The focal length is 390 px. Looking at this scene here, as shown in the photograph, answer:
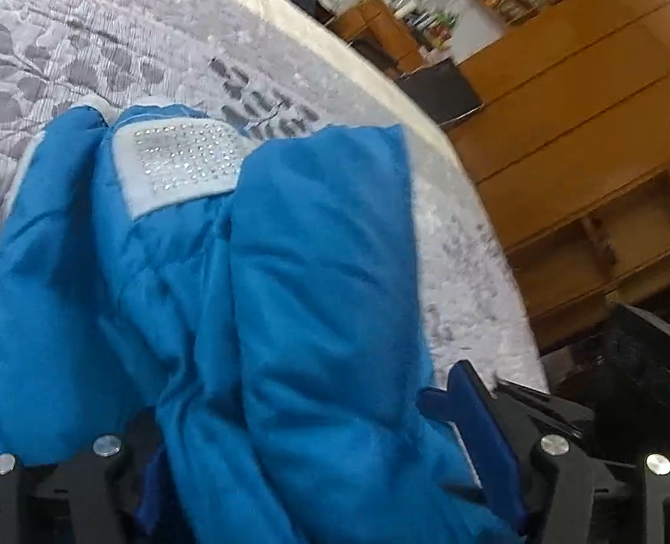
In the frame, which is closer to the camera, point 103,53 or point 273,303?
point 273,303

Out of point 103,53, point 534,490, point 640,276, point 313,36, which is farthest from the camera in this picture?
point 640,276

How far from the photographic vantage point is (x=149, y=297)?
10.9 cm

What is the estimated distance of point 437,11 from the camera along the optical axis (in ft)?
8.848

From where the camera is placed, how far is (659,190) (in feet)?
4.563

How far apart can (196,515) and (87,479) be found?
3.6 cm

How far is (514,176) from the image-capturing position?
1721mm

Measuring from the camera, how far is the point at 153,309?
10.7 cm

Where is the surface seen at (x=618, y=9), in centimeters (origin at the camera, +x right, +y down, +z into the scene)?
(153.5, -142.4, 133.1)

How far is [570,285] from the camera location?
1.700 m

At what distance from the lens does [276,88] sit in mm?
379

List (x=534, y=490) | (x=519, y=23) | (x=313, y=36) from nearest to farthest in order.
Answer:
(x=534, y=490)
(x=313, y=36)
(x=519, y=23)

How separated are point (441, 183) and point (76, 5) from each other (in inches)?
25.46

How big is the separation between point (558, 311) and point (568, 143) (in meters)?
0.846

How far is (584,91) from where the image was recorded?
4.896ft

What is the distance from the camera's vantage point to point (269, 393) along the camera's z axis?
9.5 centimetres

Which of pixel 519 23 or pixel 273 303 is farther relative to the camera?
pixel 519 23

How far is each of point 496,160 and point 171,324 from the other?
1.973 m

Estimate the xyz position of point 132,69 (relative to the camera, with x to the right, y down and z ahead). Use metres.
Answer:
(-0.145, -0.145, 0.227)

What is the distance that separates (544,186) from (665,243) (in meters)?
0.713

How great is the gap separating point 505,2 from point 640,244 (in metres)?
2.078

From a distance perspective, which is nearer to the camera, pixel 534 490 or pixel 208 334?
pixel 534 490

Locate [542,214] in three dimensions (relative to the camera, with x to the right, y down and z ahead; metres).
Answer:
(0.960, -0.267, 1.619)
